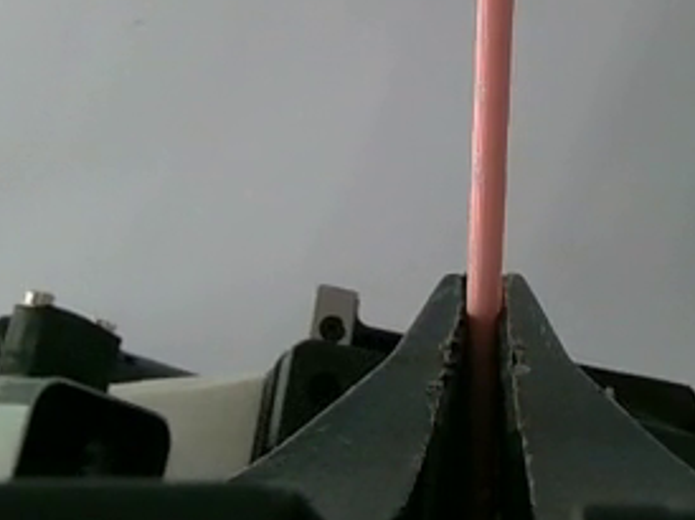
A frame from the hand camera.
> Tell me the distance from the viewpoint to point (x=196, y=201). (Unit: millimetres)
846 millimetres, roughly.
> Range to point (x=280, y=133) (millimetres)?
Point (x=280, y=133) sits about 821 millimetres away.
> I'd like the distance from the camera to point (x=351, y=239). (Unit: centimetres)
About 85.3 centimetres from the camera.
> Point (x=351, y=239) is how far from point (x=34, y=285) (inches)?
Around 10.4 inches.
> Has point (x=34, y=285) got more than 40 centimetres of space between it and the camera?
Yes
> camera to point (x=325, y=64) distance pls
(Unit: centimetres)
It's roughly 79.9 centimetres from the lens.
